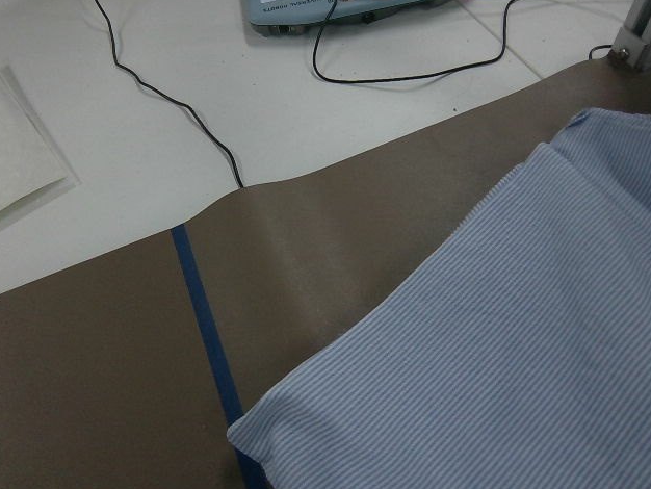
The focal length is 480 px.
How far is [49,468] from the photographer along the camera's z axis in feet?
0.862

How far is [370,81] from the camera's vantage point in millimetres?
564

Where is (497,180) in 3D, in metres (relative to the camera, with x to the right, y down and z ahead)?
(0.121, -0.045, 0.339)

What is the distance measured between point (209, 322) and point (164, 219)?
0.218 metres

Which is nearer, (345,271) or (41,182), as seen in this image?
(345,271)

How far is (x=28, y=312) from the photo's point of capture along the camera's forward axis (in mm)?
318

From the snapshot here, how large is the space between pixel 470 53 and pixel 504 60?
4.0 cm

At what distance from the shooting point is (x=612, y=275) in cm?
27.2

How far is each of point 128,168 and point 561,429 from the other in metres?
0.475

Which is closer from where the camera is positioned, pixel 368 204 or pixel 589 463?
pixel 589 463

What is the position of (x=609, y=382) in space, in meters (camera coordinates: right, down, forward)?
(0.146, 0.071, 0.247)

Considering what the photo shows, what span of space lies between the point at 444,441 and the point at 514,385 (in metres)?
0.049

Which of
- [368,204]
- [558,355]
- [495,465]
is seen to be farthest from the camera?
[368,204]

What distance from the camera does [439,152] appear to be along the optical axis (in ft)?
1.165

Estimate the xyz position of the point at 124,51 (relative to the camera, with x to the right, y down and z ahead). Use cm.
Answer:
(-26.9, -25.8, 64.8)

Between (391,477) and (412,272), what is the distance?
126 millimetres

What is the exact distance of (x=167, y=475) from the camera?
0.838 ft

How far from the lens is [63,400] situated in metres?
0.283

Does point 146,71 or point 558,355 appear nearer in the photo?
point 558,355

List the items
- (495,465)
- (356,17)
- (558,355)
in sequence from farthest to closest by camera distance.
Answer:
1. (356,17)
2. (558,355)
3. (495,465)

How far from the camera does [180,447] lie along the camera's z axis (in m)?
0.262

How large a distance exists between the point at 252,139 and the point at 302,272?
0.874ft

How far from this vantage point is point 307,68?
58.9 cm
